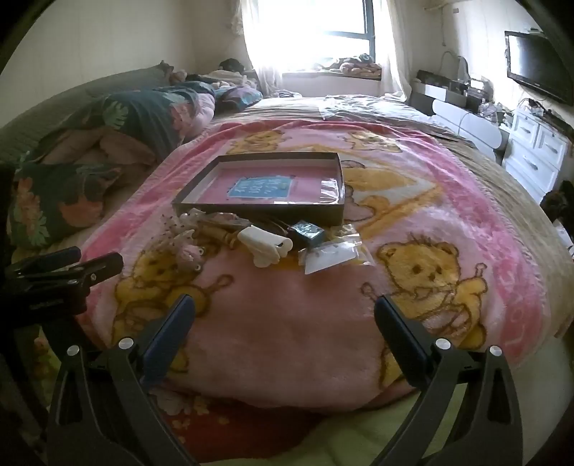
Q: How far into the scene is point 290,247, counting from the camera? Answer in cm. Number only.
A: 26.2
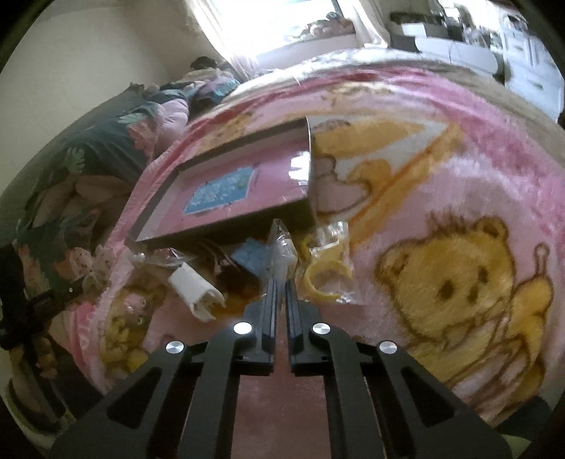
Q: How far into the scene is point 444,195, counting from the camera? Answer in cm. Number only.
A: 17.3
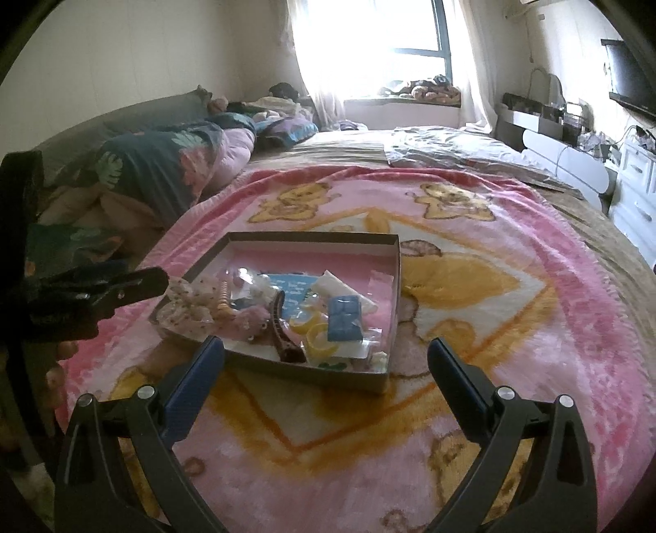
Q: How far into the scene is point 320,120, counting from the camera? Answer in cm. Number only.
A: 233.7
